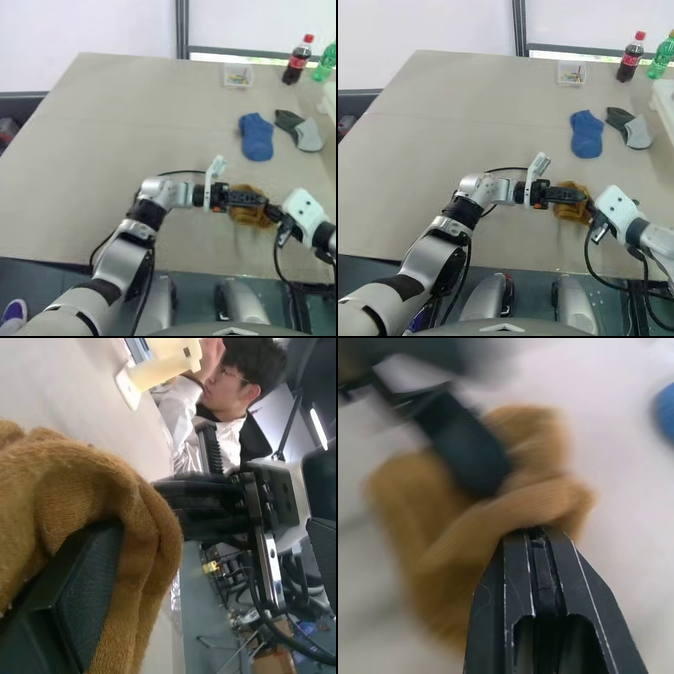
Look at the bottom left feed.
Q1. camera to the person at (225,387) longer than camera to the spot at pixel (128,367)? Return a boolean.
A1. True

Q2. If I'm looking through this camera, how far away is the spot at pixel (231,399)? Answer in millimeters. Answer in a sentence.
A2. From the viewpoint of this photo, the spot at pixel (231,399) is 867 mm away.

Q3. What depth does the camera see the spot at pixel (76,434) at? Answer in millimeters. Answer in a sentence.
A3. Seen from the camera, the spot at pixel (76,434) lies at a depth of 216 mm.

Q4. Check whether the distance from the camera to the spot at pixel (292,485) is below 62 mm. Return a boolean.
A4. False

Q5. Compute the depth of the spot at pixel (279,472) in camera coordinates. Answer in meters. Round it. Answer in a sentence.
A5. Looking through the camera, the spot at pixel (279,472) is about 0.15 m away.

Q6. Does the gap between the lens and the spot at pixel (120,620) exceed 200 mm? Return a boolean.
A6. False

